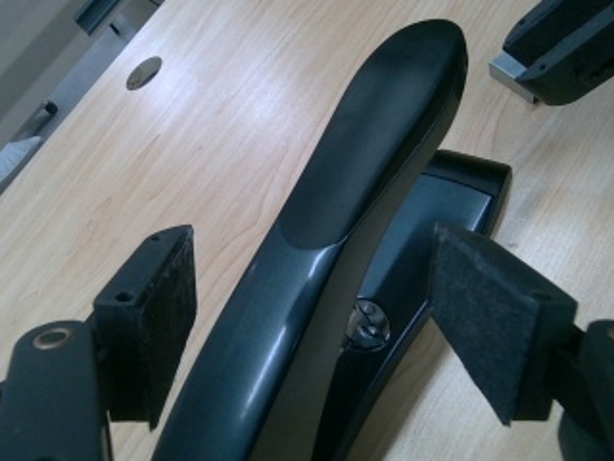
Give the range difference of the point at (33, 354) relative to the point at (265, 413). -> -61 millimetres
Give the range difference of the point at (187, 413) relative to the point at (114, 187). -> -229 millimetres
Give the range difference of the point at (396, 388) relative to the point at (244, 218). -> -85 millimetres
